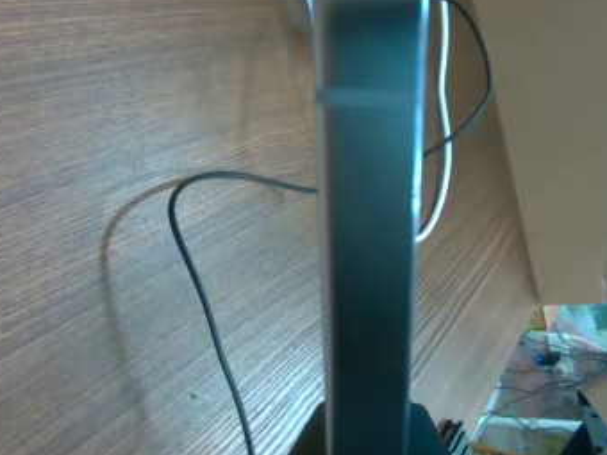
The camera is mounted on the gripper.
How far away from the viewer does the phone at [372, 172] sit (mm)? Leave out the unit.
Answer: 51
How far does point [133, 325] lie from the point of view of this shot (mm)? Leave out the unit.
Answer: 361
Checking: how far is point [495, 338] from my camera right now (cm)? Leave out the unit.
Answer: 78
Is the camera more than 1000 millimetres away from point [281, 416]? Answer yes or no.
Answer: no
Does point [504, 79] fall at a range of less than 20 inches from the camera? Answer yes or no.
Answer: no
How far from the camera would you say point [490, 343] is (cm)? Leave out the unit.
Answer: 76
